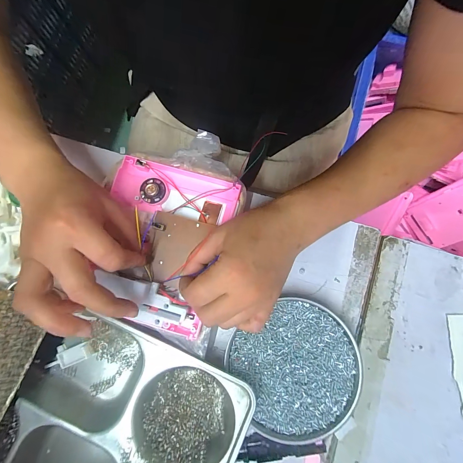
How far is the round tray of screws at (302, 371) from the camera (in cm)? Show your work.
Edges: (293, 297), (293, 444)
Physical size: about 15.3 cm
Apparent size = 444 - 297 = 147 px
Focal length: about 250 px
Depth = focal length * physical size / apparent size = 250 * 15.3 / 147 = 26.0 cm
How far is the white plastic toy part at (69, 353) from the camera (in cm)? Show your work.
Edges: (44, 366), (91, 347)
Physical size: about 5.6 cm
Apparent size = sqrt((91 - 44)^2 + (366 - 347)^2) = 51 px
Depth = focal length * physical size / apparent size = 250 * 5.6 / 51 = 27.5 cm
